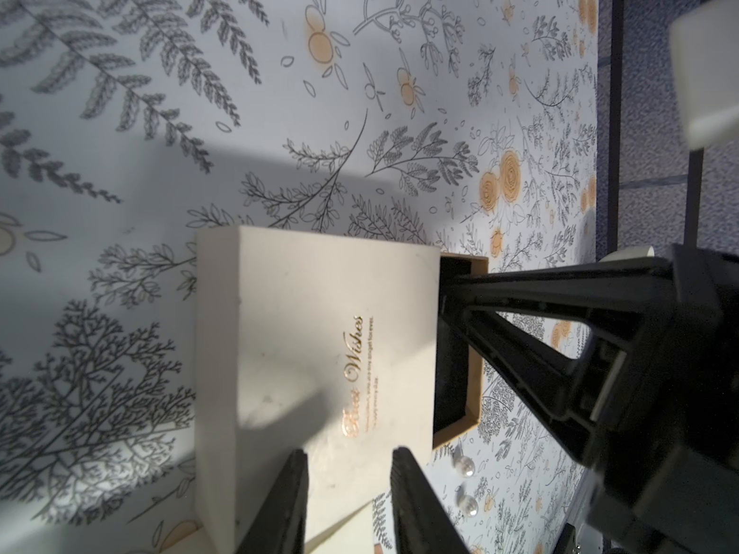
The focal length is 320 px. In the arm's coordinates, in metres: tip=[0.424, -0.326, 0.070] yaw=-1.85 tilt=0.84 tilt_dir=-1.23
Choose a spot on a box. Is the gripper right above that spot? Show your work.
Box: pixel (317, 310)
Where the gripper would land: (323, 449)
Offset right in the picture ≈ -0.004 m
Offset up in the picture ≈ 0.042 m
Picture right, in the arm's axes = (cos(yaw), sin(yaw)) = (cos(-1.85), sin(-1.85)) = (-0.276, -0.961)
Picture up, in the arm's axes = (-sin(yaw), cos(yaw)) = (0.961, -0.276)
Move = offset right × picture right + offset up × picture up = -0.004 × (-0.276, -0.961) + 0.042 × (0.961, -0.276) = (0.041, -0.008) m
New position = tip + move = (0.424, -0.326) + (0.041, -0.008) = (0.465, -0.334) m
Length of the move = √(0.041² + (-0.008)²) = 0.042 m
Lined up (within 0.02 m)? 0.042 ≥ 0.02, so no
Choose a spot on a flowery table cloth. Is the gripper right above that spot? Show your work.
Flowery table cloth: pixel (93, 128)
Where the gripper would land: (323, 449)
Offset right in the picture ≈ -0.055 m
Offset up in the picture ≈ 0.090 m
Picture right, in the arm's axes = (cos(yaw), sin(yaw)) = (cos(-1.85), sin(-1.85)) = (-0.276, -0.961)
Picture up, in the arm's axes = (-sin(yaw), cos(yaw)) = (0.961, -0.276)
Move = offset right × picture right + offset up × picture up = -0.055 × (-0.276, -0.961) + 0.090 × (0.961, -0.276) = (0.102, 0.028) m
New position = tip + move = (0.424, -0.326) + (0.102, 0.028) = (0.526, -0.298) m
Length of the move = √(0.102² + 0.028²) = 0.106 m
Lined up (within 0.02 m)? 0.106 ≥ 0.02, so no
